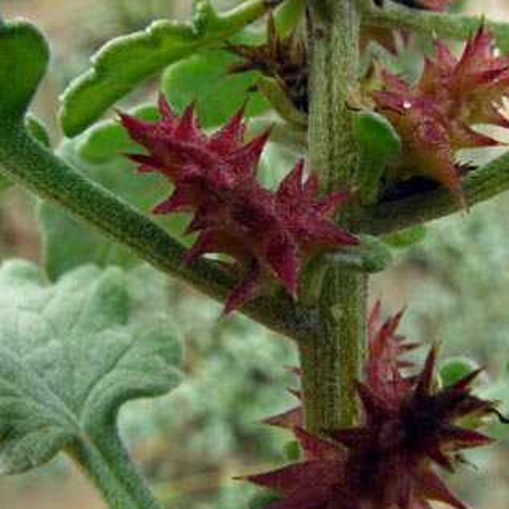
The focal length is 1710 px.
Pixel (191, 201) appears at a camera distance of eight centimetres.
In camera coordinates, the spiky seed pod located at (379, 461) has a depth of seven centimetres.
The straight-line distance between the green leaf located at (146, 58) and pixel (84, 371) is two centimetres.
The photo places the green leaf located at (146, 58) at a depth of nine centimetres.
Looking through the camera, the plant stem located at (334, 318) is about eight centimetres away.
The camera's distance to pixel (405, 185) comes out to eight centimetres.
